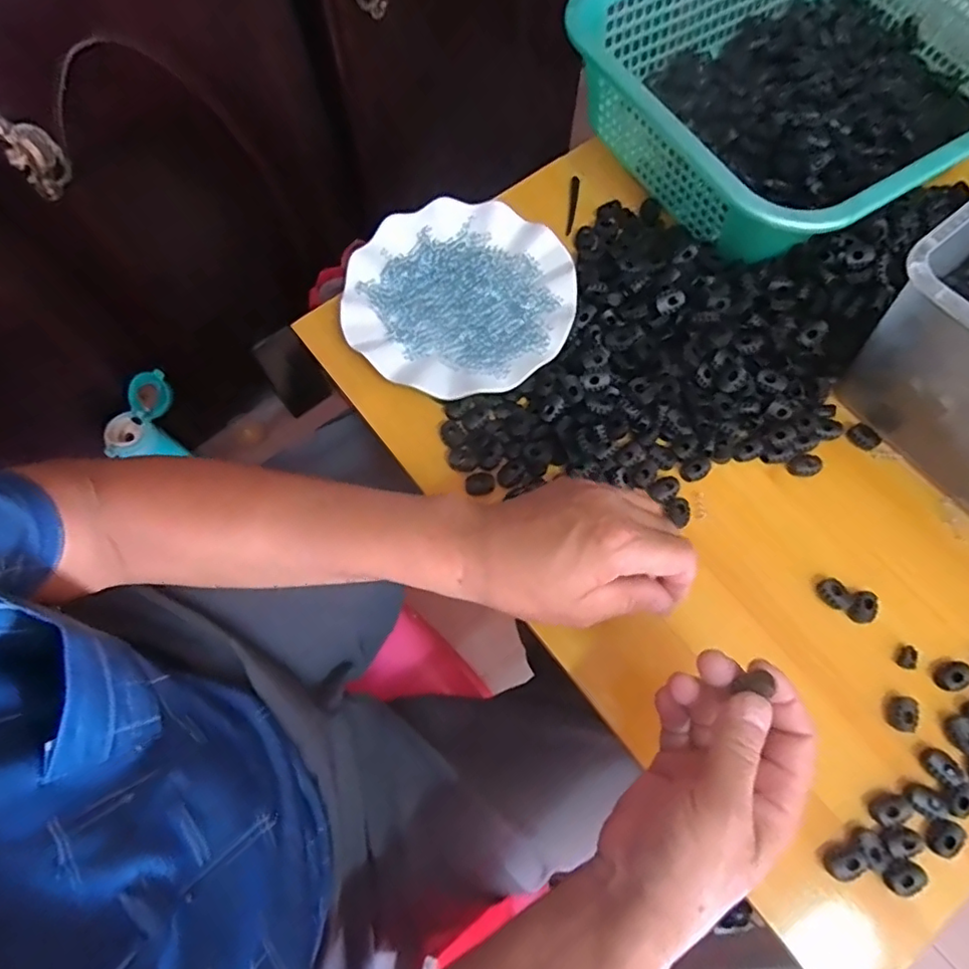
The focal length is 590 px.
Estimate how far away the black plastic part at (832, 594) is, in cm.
40.8
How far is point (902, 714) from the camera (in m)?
0.376
